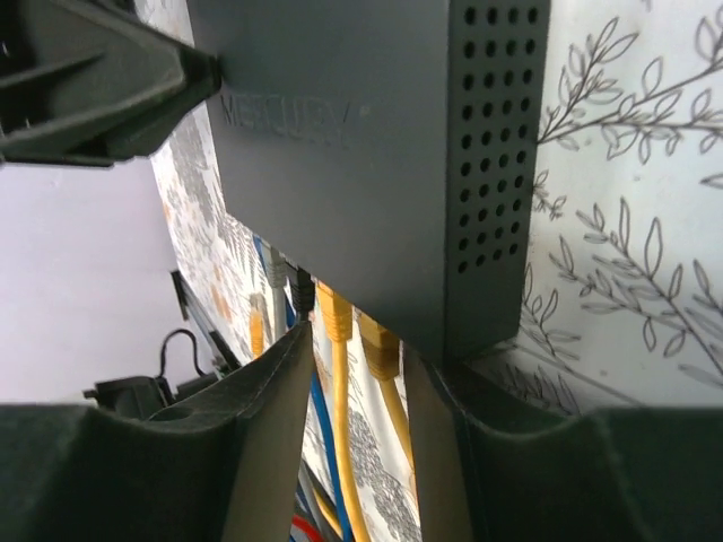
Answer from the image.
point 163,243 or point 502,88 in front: Point 502,88.
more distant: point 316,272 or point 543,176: Point 316,272.
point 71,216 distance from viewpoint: 619 millimeters.
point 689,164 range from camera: 68 millimeters.
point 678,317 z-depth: 76 millimeters.
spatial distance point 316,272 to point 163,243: 633 millimeters.
